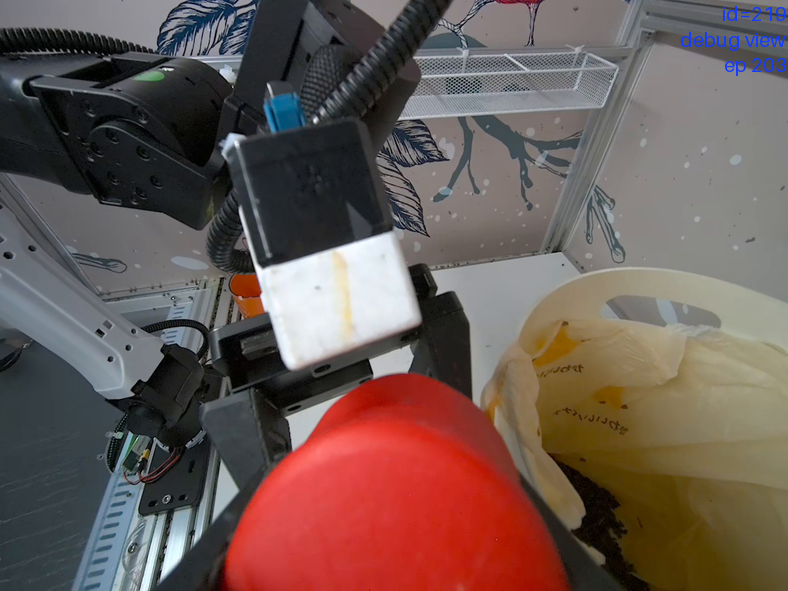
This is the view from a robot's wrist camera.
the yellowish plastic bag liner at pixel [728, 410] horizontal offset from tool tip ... Right by 11.3 inches
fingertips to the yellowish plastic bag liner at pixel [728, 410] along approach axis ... 5.8 inches
